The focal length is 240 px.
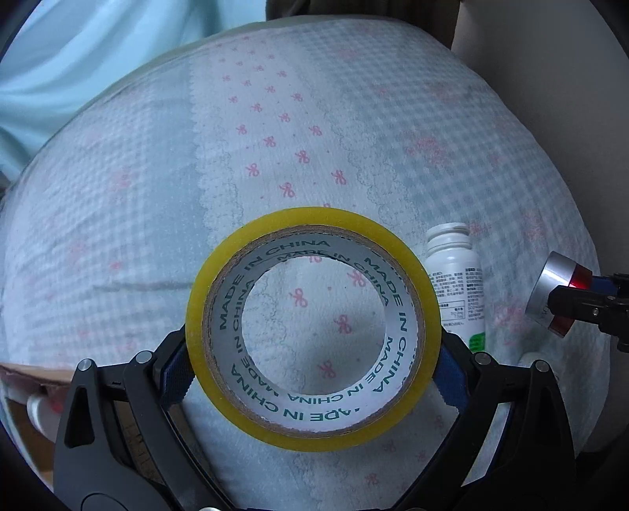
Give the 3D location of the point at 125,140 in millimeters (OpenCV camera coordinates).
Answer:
(-263, -138, 236)

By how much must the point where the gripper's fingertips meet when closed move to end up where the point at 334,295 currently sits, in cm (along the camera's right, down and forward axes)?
(1.5, 0.8, 5.3)

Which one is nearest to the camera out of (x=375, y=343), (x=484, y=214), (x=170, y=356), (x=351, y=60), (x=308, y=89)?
(x=170, y=356)

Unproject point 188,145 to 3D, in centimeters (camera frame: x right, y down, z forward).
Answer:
(-14.1, -10.5, 22.7)

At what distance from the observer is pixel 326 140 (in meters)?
0.227

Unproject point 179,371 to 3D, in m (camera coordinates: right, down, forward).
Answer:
(-0.051, 0.049, 0.070)

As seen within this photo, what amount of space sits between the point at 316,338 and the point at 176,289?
0.125 metres

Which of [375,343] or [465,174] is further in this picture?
[465,174]

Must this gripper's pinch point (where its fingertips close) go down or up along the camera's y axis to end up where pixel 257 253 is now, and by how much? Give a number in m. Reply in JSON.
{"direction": "up", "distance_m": 0.030}

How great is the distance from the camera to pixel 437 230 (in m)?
0.174

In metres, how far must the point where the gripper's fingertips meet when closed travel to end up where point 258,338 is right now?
0.074

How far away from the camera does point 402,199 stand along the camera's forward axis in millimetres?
208

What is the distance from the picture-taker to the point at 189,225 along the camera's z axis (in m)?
0.198

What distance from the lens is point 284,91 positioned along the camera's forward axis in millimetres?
252

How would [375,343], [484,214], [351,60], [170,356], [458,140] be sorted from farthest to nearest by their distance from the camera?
[351,60], [458,140], [484,214], [375,343], [170,356]

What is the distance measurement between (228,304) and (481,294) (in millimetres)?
171

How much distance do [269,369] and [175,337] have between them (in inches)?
4.20

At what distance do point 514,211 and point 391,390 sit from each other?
0.248 m

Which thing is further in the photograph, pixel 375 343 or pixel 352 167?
pixel 352 167

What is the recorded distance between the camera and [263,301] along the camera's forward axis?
7.17 inches

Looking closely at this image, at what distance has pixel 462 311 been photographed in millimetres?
140

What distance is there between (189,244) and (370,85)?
27.9 centimetres

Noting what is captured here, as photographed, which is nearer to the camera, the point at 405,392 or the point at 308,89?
the point at 405,392

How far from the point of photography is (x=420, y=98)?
9.99 inches

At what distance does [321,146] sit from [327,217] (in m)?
0.161

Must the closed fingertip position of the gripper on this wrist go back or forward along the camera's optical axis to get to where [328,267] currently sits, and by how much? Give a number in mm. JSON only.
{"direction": "forward", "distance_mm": 60}

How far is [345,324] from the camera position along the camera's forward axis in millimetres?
177
